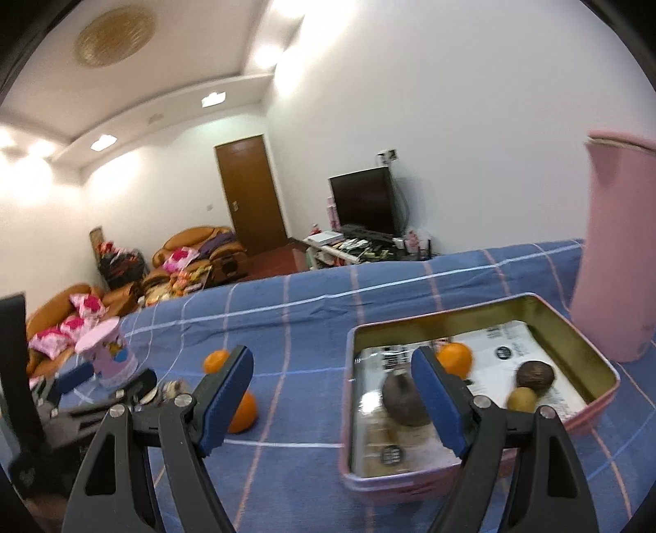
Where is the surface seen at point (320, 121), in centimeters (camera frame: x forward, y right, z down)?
(213.4, -9.9, -158.8)

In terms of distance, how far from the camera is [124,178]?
296.4 cm

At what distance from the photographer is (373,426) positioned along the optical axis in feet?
0.574

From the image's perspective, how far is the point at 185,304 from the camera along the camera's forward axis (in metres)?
0.361

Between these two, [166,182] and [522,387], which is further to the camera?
[166,182]

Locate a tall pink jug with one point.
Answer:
(618,245)

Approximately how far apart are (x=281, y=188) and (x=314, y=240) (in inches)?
96.29

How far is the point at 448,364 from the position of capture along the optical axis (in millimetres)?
185

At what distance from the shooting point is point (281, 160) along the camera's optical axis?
142.38 inches

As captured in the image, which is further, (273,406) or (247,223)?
(247,223)

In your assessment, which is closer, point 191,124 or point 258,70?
point 258,70

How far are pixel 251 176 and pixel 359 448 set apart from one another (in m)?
4.547

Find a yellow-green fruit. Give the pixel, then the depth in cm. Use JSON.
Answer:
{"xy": [522, 399], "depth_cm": 12.6}

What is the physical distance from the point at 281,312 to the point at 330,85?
2.262m

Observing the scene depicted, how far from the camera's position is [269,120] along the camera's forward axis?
354.8 centimetres

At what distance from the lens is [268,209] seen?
4302mm

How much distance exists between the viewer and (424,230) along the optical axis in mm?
1474

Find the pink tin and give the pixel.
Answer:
(581,340)

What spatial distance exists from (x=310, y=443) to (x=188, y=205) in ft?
14.544

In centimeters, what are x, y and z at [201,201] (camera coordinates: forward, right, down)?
(372.1, -218.5, -137.0)
